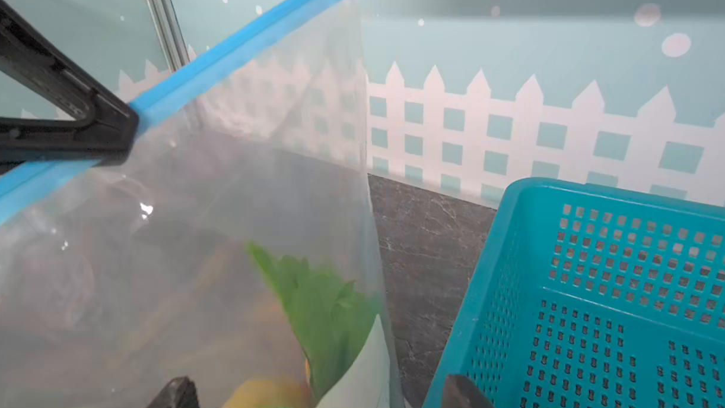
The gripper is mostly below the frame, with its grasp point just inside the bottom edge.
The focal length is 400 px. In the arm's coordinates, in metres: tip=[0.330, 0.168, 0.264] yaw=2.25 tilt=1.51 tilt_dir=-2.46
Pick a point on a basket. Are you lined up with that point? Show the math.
Basket: at (675, 337)
Going straight down, the gripper lands: below the picture
Error right in the picture ≈ 0.290 m
Error up in the picture ≈ 0.176 m
Picture right, in the arm's axes = (cos(yaw), sin(yaw)) = (cos(2.25), sin(2.25)) = (-0.628, 0.778)
Picture up, in the arm's axes = (-sin(yaw), cos(yaw)) = (-0.778, -0.628)
Move = error right × picture right + error up × picture up = 0.290 × (-0.628, 0.778) + 0.176 × (-0.778, -0.628) = (-0.319, 0.115) m
Target = tip + move = (0.330, 0.168) + (-0.319, 0.115) = (0.011, 0.283) m
Length of the move = √((-0.319)² + 0.115²) = 0.339 m
Lined up (within 0.02 m)? 0.339 ≥ 0.02, so no
